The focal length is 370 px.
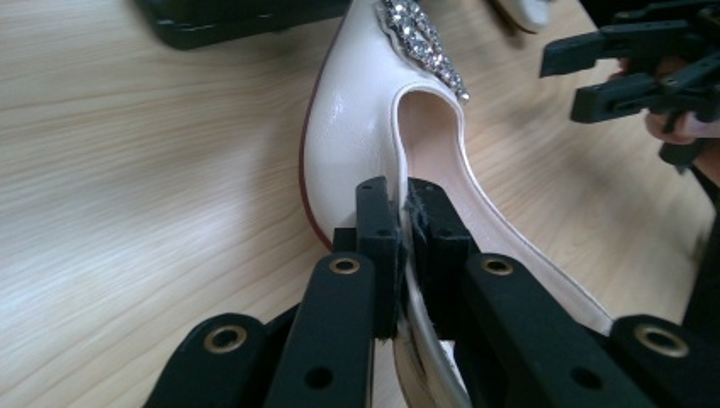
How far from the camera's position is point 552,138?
12.90 inches

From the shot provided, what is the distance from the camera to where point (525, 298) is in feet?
0.21

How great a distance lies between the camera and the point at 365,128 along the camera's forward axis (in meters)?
0.14

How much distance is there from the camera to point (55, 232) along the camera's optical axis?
0.445ft

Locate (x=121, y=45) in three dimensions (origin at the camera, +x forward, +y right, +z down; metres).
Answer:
(0.171, -0.112, -0.074)

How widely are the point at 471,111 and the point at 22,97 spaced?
10.23 inches

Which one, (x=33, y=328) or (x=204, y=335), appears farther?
(x=33, y=328)

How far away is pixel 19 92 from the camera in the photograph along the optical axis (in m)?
0.14

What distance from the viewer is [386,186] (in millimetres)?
111

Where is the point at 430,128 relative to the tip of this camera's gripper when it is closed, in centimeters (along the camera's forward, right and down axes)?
(6.3, 2.3, -3.8)

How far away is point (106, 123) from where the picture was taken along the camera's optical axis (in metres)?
0.16

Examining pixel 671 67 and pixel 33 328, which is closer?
pixel 33 328

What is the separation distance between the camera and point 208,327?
0.06 m

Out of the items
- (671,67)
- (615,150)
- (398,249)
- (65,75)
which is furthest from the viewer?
(615,150)

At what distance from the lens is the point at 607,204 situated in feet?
1.10

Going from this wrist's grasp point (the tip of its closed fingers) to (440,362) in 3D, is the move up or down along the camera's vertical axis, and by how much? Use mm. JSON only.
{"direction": "down", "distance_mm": 31}

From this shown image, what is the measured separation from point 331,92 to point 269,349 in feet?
0.35

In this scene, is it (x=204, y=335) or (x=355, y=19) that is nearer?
(x=204, y=335)

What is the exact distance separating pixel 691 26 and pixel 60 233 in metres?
0.36

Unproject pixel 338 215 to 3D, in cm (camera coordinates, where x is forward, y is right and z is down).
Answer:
(12.4, -0.7, 0.4)

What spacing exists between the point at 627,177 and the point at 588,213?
103 mm

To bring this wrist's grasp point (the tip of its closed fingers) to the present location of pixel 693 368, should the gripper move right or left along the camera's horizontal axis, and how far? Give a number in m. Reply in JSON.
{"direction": "right", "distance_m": 0.038}

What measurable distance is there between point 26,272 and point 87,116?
0.07 meters

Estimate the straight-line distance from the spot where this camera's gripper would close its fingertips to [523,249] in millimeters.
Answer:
57

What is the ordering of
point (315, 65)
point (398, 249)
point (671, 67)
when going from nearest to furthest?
point (398, 249) → point (315, 65) → point (671, 67)

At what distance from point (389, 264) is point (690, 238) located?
18.72 inches

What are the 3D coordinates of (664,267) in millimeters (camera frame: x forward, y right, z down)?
(350, 292, 61)
